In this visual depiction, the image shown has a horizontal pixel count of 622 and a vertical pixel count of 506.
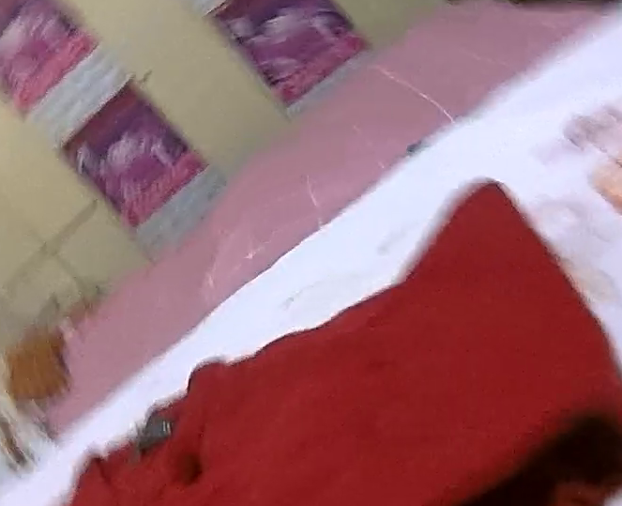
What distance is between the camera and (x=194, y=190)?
266.8 cm

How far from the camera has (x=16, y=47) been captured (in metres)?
2.382

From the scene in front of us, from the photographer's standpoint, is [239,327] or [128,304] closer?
[239,327]

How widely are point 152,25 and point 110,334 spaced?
1178 mm

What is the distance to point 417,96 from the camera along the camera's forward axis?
1.422m

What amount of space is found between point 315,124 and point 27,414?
1039mm

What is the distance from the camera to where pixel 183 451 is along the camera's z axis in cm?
36.4

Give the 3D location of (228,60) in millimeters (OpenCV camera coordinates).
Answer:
(-310, -716, 2516)

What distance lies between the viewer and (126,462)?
41.3cm

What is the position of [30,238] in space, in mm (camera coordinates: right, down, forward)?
(-1116, -87, 2640)

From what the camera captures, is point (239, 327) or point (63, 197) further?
point (63, 197)

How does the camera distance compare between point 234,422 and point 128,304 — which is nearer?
point 234,422

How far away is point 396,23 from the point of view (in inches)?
99.87

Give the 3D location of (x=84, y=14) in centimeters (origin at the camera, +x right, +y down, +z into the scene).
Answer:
(-83.0, -89.4, 238.1)

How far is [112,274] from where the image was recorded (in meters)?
2.738

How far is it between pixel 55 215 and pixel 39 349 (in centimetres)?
77.4

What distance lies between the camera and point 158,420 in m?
0.417

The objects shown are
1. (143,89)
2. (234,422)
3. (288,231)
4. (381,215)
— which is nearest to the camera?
(234,422)

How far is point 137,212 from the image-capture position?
2.672m

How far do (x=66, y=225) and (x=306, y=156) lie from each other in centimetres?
140.4

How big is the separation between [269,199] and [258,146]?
115.2 cm

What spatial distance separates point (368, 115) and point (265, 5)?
1.136 meters

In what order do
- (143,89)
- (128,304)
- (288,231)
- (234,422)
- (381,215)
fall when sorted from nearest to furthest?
1. (234,422)
2. (381,215)
3. (288,231)
4. (128,304)
5. (143,89)
